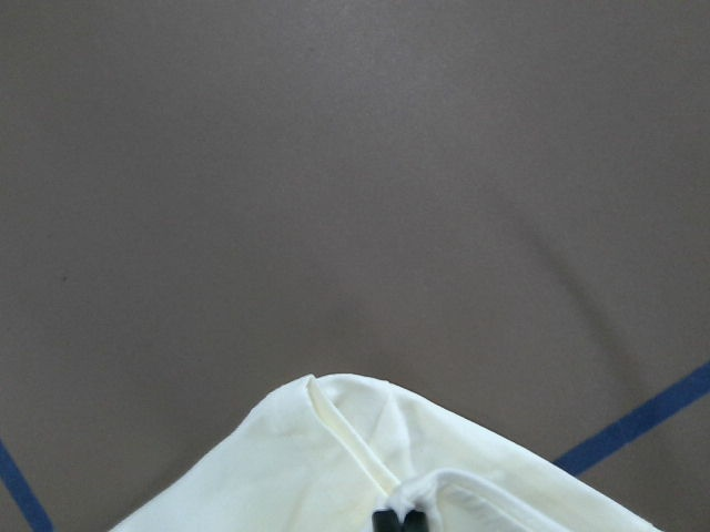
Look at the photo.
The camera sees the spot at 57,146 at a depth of 23.9 cm.
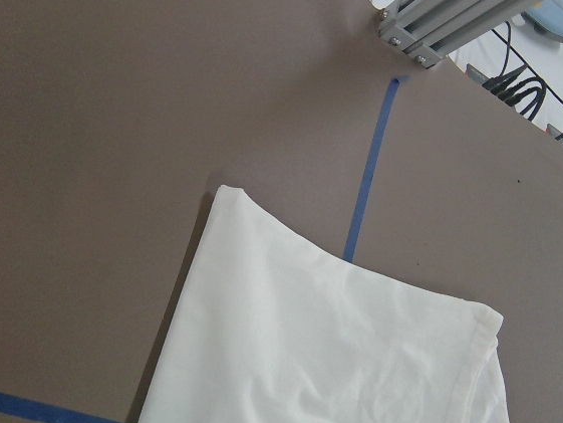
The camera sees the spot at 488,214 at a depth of 47.8 cm.
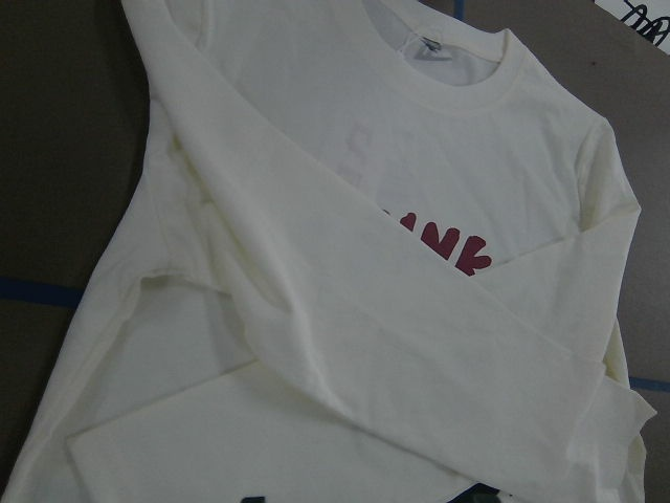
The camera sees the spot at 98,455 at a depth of 23.6 cm.
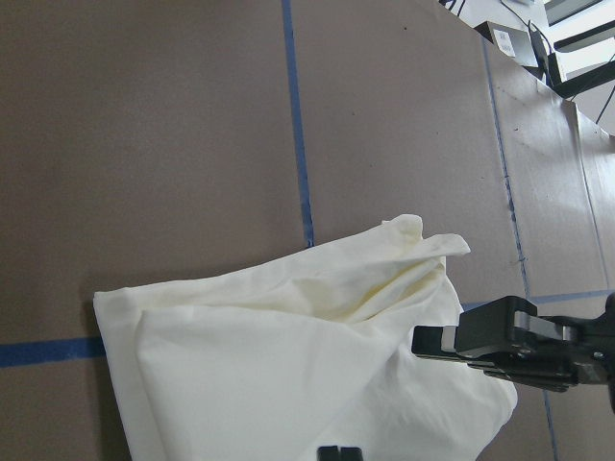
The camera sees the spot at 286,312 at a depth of 29.8 cm.
